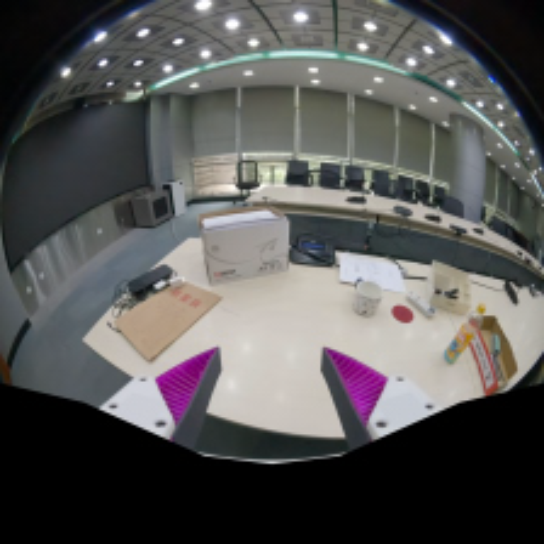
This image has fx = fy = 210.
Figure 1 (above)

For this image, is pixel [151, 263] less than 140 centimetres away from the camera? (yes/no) no
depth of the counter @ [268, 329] Measured from the camera, the counter @ [268, 329] is 60 centimetres away.
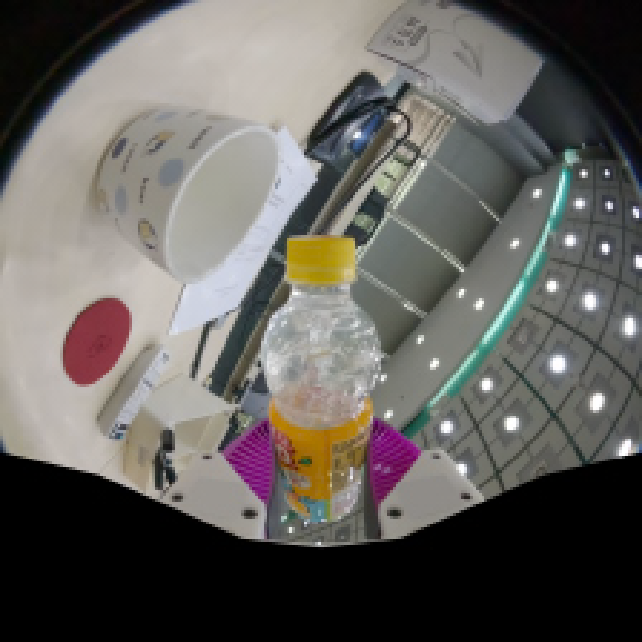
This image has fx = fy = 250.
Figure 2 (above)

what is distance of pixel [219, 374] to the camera Pixel [219, 374] has a depth from the camera of 203 centimetres.
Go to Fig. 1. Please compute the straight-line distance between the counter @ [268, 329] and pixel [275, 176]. The straight-line distance between the counter @ [268, 329] and pixel [275, 176] is 508 centimetres.
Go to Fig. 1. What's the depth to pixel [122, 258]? The range from the camera to pixel [122, 258] is 261 centimetres.
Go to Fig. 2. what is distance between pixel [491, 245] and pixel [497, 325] Pixel [491, 245] and pixel [497, 325] sit about 196 centimetres from each other.
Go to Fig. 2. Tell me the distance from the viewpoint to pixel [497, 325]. Pixel [497, 325] has a depth from the camera of 294 centimetres.
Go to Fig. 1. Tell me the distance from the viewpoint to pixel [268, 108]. The camera is separated from pixel [268, 108] by 402 centimetres.
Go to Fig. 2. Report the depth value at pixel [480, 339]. Looking through the camera, pixel [480, 339] is about 305 centimetres away.
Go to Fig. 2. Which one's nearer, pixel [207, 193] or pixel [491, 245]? Comparing how far pixel [207, 193] and pixel [491, 245] are from the camera, the nearer is pixel [207, 193].
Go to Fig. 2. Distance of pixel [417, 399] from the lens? Pixel [417, 399] sits 366 centimetres from the camera.
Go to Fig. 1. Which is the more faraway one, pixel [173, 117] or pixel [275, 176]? Between pixel [173, 117] and pixel [275, 176], the object deeper in the scene is pixel [275, 176].
